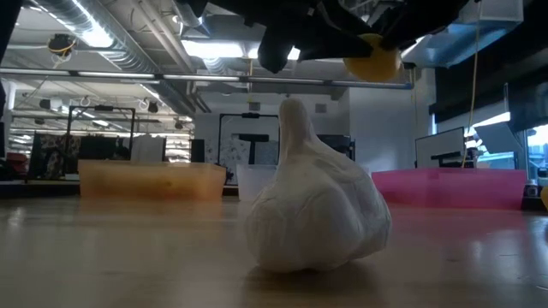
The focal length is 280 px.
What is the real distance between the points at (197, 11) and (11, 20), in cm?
28.3
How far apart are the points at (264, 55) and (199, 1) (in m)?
0.126
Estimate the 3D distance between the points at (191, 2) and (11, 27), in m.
0.287
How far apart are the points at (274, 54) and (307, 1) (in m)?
0.096
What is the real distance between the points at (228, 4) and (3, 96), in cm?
34.8
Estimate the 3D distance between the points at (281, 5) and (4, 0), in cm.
39.7
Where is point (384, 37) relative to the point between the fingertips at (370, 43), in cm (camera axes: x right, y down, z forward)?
1.2, -0.2, -1.0
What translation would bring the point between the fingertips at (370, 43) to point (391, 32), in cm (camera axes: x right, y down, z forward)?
1.9, -0.7, -1.2
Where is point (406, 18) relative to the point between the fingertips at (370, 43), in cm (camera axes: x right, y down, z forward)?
3.3, -2.1, -1.6
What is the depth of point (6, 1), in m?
0.379
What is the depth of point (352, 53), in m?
0.302
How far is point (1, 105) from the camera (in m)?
0.395
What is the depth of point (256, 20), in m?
0.324
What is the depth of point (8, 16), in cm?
38.5
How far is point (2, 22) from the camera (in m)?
0.381
